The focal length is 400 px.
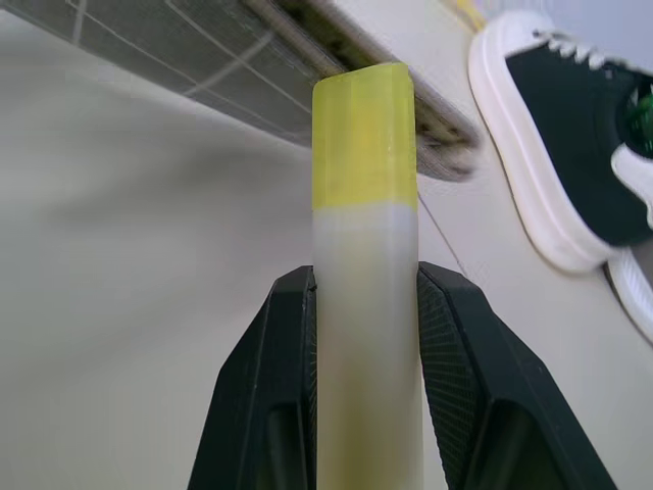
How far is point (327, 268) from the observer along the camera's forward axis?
0.298 ft

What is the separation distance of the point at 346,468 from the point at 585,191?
0.933 feet

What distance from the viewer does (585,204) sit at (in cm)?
28.8

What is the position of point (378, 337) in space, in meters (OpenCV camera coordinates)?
(0.012, 0.019, 0.085)

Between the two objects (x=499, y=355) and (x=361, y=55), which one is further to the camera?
(x=361, y=55)

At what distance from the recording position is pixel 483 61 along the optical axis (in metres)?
0.35

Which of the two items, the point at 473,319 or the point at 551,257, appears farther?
the point at 551,257

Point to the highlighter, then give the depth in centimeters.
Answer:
[363,235], 8.8 centimeters

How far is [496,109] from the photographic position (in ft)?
1.09

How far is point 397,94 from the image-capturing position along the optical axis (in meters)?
0.09

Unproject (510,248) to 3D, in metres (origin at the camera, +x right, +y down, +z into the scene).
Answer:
(0.143, 0.002, 0.306)

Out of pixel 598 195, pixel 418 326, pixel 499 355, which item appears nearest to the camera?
pixel 499 355

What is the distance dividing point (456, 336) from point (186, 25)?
9.1 centimetres

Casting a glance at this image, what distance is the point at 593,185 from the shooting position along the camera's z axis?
28.2cm

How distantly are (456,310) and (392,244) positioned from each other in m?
0.02

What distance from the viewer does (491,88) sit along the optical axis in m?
0.34

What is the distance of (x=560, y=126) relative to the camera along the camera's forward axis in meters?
0.30

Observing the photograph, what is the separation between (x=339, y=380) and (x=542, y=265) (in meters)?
0.29
